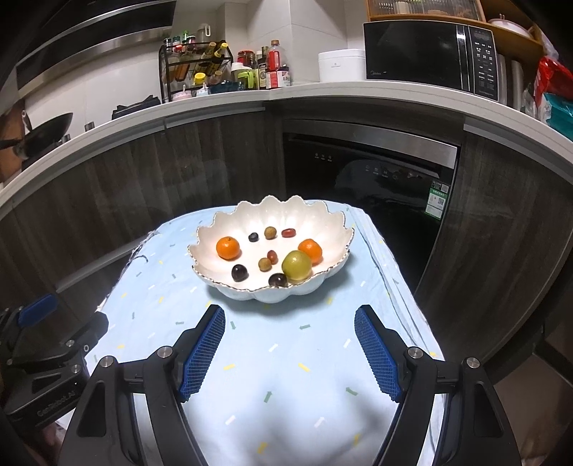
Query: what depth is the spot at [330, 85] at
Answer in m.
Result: 0.455 m
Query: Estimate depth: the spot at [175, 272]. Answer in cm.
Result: 39.5 cm
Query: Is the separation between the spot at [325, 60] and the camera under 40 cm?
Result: no
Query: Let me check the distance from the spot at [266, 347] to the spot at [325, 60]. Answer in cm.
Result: 99.5 cm
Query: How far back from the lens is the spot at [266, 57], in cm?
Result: 65.9 cm
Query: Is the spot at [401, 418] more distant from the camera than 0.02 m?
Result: yes
